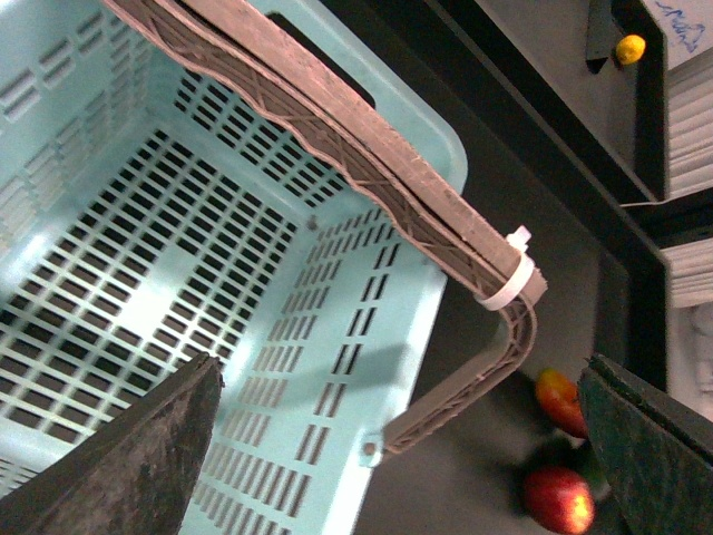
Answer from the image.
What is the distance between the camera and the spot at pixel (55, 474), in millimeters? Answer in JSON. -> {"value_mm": 63}
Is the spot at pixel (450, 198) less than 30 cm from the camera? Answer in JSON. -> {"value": true}
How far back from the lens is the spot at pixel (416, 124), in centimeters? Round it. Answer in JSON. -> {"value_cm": 36}
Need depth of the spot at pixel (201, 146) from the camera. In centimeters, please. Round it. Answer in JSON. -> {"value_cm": 44}
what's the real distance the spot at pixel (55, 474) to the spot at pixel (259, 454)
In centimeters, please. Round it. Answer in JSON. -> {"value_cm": 27}
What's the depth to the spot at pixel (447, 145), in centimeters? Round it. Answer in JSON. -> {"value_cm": 36}
